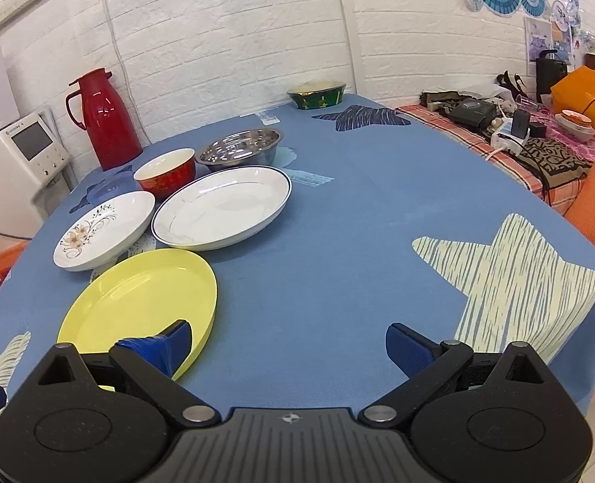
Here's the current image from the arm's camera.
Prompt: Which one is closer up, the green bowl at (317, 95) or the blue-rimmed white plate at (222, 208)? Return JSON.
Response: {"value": "blue-rimmed white plate"}

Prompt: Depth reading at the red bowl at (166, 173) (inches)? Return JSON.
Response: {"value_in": 16.4}

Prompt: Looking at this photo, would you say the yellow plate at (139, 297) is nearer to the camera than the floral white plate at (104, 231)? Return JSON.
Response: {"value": true}

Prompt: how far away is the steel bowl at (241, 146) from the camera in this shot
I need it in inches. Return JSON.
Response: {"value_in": 19.8}

